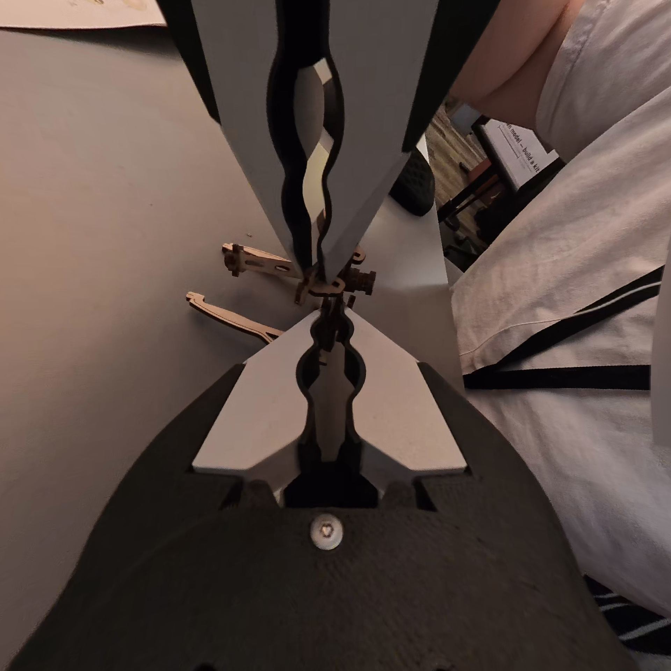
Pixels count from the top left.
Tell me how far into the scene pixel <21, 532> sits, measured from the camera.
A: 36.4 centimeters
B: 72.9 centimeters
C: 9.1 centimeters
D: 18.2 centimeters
C
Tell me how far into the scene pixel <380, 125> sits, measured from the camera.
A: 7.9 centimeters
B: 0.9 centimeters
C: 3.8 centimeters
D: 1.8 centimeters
A
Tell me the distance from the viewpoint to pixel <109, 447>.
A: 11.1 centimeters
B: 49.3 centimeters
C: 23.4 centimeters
A
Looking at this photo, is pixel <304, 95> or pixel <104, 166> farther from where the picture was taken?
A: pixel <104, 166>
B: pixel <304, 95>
A
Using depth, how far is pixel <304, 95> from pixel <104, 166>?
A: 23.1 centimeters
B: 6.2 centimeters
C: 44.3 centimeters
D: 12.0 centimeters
D
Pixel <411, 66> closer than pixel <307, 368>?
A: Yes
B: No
A
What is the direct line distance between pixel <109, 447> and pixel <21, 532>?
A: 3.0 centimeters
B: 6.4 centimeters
A
